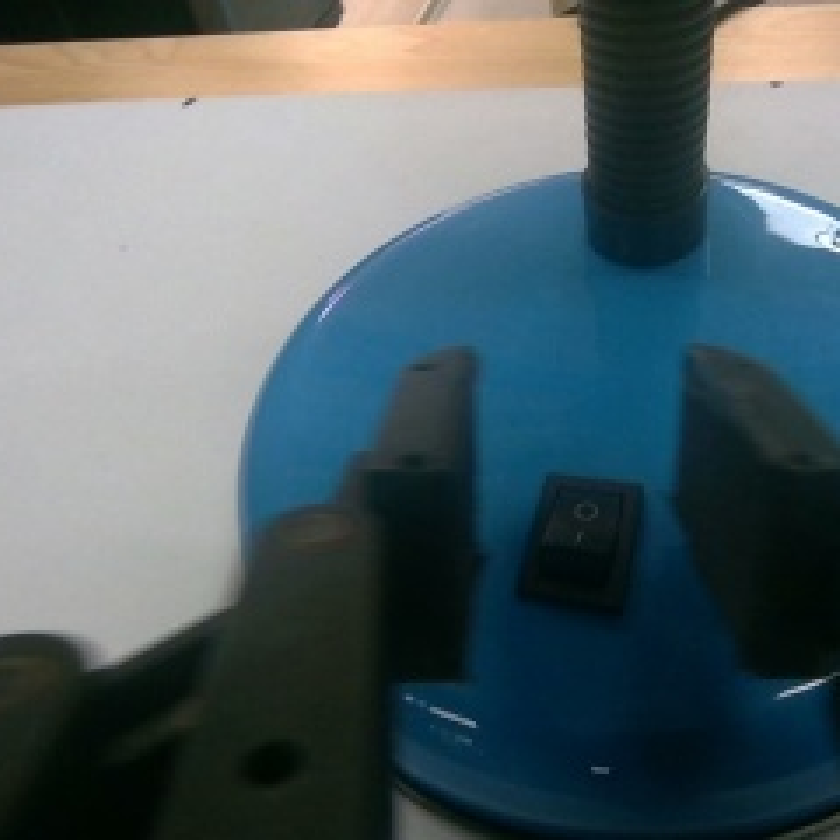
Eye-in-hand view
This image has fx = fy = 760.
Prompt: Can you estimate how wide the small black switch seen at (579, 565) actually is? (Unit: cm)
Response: roughly 1.4 cm

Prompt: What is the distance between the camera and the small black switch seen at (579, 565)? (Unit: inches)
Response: roughly 4.3 in

